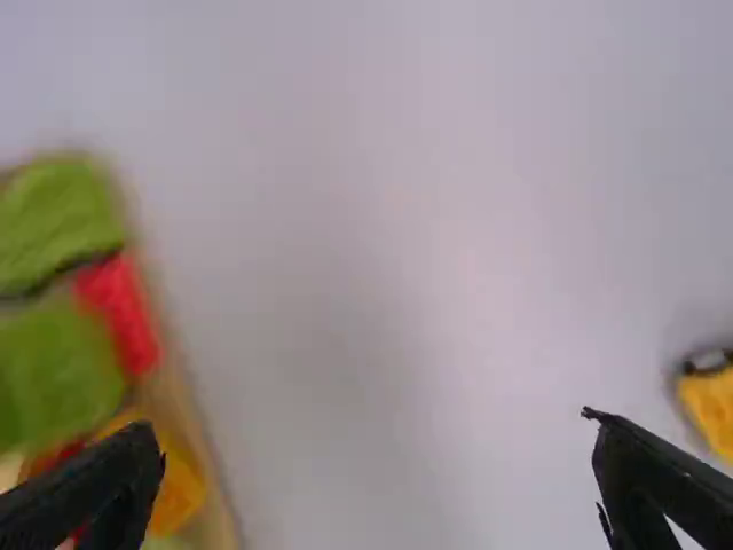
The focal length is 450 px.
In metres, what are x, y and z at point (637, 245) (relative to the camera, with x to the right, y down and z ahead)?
(0.158, -0.020, 0.269)

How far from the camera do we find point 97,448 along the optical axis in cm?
7.8

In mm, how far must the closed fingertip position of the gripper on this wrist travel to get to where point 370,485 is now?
187

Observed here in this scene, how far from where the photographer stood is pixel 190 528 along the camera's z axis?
24.4 centimetres

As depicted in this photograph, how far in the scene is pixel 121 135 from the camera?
0.887ft

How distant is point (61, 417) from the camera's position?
22.1 cm

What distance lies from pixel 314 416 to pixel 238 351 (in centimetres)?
5.9

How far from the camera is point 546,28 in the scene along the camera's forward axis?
27.6cm

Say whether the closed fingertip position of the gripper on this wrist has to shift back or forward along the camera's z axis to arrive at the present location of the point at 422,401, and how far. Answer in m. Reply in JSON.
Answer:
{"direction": "forward", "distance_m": 0.168}

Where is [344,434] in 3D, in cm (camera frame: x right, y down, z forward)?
(-1.9, 9.1, 26.2)

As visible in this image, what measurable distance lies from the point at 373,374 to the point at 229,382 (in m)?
0.09

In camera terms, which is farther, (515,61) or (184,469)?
(515,61)

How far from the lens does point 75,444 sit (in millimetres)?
227

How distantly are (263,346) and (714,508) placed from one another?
0.760 ft

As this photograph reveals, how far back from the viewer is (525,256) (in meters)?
0.27

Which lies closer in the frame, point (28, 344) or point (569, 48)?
point (28, 344)

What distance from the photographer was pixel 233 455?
260 mm

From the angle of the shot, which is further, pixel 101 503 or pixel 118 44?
pixel 118 44

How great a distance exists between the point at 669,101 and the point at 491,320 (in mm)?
175

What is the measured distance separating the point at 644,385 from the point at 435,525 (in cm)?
14.9

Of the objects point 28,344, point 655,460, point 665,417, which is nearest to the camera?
point 655,460

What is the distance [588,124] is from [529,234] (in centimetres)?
7.8

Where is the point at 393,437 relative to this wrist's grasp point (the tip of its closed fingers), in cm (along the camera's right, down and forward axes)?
(0.9, 5.8, 16.7)

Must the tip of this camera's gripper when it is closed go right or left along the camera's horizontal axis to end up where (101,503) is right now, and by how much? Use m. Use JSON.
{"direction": "left", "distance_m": 0.047}

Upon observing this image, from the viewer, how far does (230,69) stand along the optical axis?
273 mm

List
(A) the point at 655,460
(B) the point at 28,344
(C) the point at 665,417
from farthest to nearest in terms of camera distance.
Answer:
1. (C) the point at 665,417
2. (B) the point at 28,344
3. (A) the point at 655,460

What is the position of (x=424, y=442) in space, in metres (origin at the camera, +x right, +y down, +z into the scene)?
(0.028, 0.096, 0.262)
